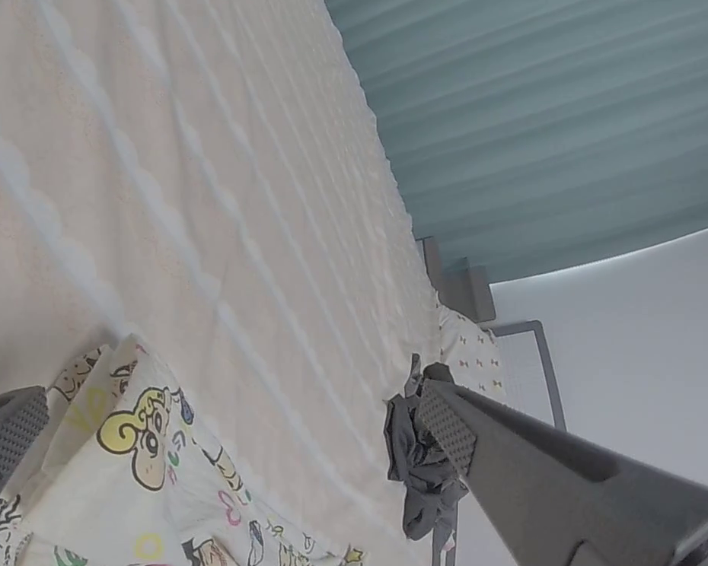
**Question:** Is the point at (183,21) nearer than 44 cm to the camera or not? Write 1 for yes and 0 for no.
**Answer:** 1

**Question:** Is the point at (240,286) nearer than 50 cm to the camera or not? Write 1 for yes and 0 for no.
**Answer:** 1

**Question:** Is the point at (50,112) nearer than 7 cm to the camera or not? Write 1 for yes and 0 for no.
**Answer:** 0

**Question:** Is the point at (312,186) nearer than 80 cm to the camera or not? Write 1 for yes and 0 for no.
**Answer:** 1

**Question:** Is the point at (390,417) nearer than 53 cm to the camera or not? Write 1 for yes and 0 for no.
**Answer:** 0

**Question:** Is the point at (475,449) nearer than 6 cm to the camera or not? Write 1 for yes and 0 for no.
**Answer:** 0

